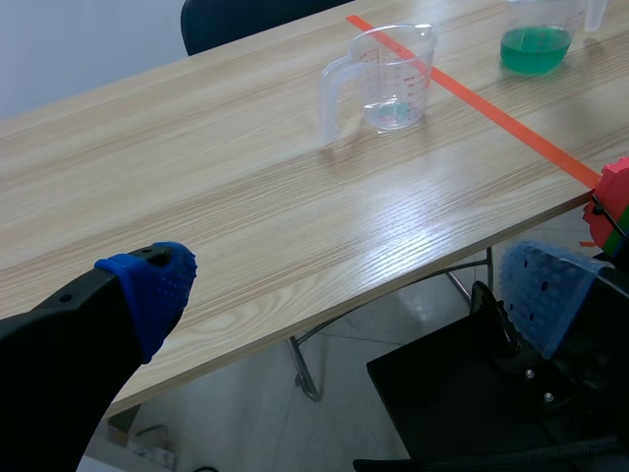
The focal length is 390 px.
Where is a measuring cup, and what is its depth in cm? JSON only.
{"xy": [400, 66], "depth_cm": 37.7}
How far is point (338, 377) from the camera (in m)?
1.014
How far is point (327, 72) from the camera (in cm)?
39.6
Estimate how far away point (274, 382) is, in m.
1.037
